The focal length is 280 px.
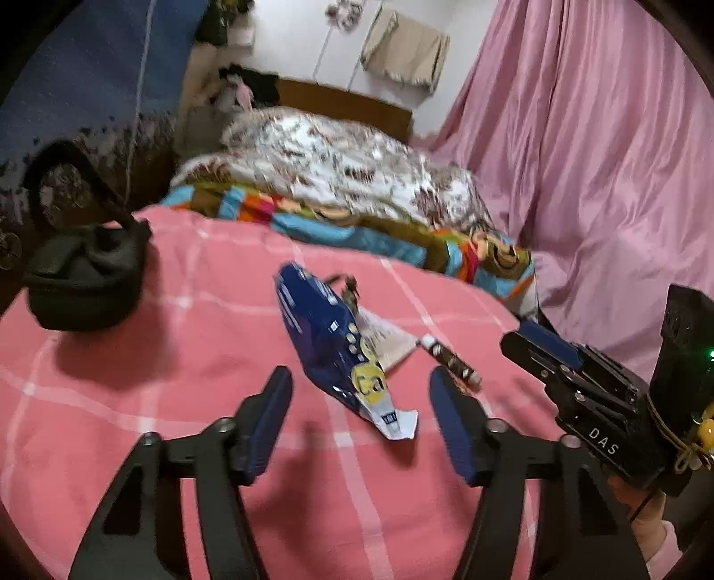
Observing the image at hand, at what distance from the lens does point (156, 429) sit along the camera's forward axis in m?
0.098

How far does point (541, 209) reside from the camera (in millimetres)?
1050

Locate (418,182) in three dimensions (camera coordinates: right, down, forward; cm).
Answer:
(21.2, -41.5, 88.2)

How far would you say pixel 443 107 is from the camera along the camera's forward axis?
1846mm

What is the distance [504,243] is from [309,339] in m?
0.920

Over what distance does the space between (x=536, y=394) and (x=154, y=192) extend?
5.495ft

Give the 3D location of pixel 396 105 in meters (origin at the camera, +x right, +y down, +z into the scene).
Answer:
(0.365, -1.862, 2.114)

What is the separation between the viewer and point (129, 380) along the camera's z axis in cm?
11.0

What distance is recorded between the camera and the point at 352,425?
0.469 ft

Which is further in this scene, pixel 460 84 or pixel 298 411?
pixel 460 84

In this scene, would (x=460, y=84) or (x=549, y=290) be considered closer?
(x=549, y=290)

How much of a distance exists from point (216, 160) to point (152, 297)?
0.607 meters

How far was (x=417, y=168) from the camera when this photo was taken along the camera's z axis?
1306 millimetres

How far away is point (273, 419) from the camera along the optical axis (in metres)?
0.085

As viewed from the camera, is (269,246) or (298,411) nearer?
(298,411)

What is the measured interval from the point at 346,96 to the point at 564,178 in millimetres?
1965

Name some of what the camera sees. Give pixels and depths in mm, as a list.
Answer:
- blue snack wrapper [328, 344]: 152 mm
- pink checked cover [188, 357]: 141 mm

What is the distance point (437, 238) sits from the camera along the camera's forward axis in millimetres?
713
